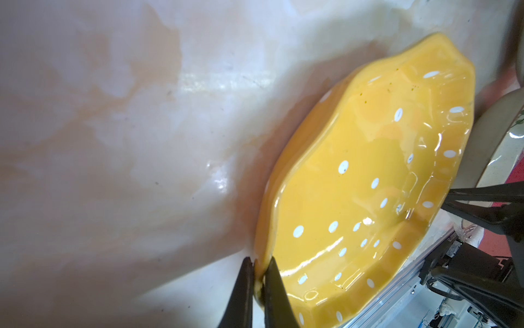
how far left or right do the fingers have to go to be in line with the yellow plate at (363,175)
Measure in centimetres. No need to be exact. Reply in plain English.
I'd say 7 cm right.
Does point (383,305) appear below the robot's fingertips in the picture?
Yes.
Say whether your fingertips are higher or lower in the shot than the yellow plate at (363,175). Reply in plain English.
The fingertips are lower in the shot.
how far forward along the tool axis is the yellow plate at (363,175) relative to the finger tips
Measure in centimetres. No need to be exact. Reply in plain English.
4 cm ahead.
